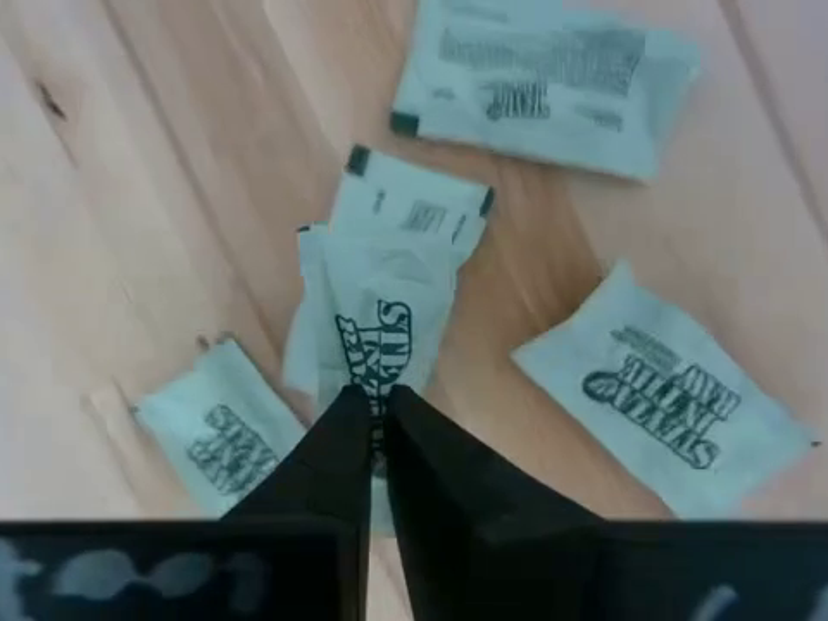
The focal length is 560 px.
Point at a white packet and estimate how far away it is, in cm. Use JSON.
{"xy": [540, 64], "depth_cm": 11.6}
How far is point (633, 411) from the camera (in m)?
0.119
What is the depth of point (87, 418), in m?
0.141
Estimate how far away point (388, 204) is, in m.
0.122
